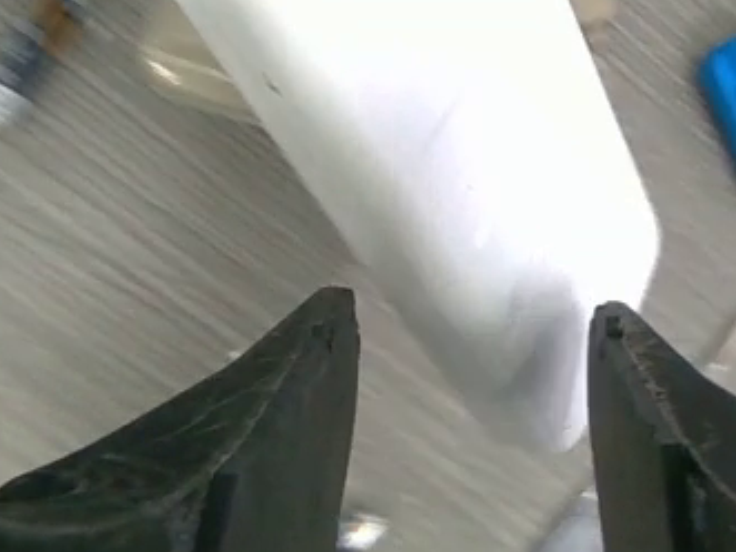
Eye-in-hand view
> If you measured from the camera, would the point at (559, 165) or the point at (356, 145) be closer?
point at (356, 145)
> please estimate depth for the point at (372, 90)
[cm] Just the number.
11.2
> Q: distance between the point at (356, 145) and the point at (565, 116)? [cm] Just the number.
4.5
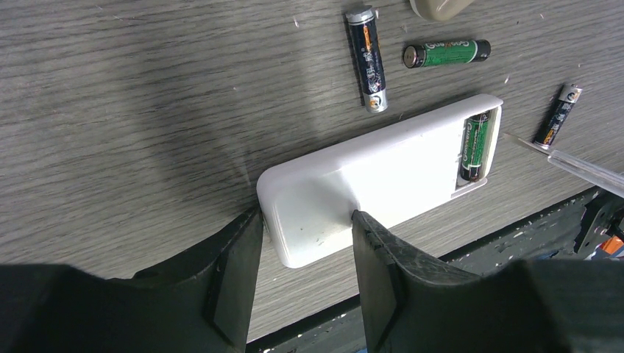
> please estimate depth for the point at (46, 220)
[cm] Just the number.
11.5
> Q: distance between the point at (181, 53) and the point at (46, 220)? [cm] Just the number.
7.9
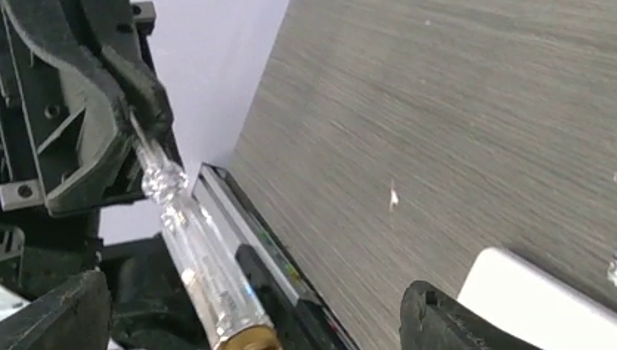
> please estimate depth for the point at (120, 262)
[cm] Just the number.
47.8
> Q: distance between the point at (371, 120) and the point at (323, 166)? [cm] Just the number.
6.8
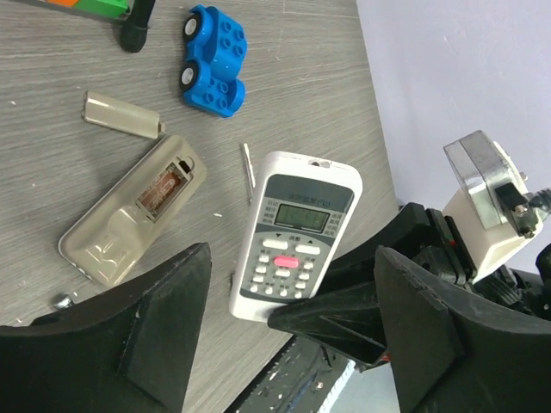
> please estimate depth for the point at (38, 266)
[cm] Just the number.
24.9
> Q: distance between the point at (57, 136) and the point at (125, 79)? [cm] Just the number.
7.3
